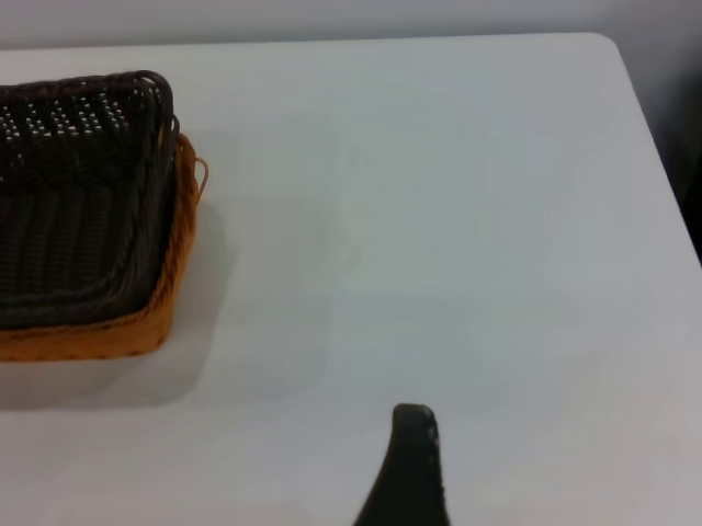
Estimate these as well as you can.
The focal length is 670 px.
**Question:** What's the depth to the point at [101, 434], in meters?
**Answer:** About 0.487 meters.

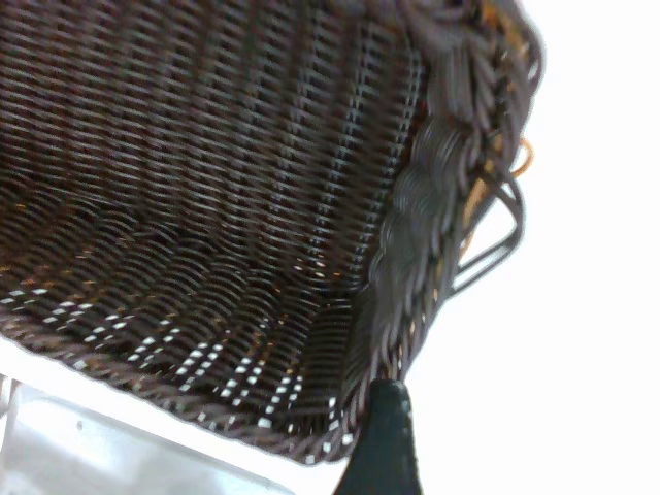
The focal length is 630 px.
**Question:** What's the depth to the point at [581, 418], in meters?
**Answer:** About 0.400 meters.

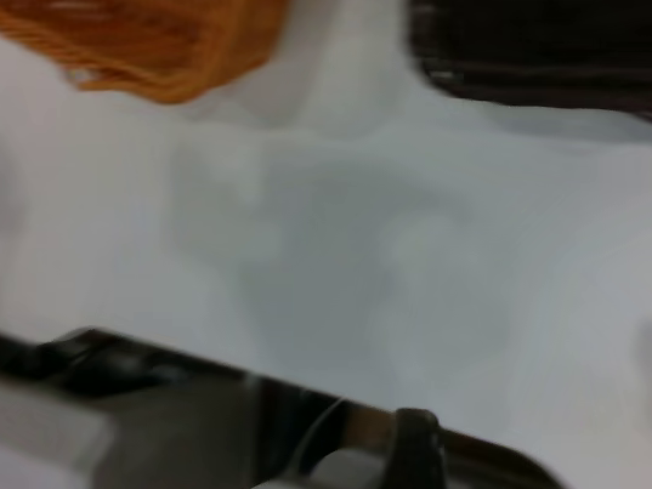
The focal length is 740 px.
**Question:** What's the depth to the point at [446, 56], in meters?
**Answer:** About 0.365 meters.

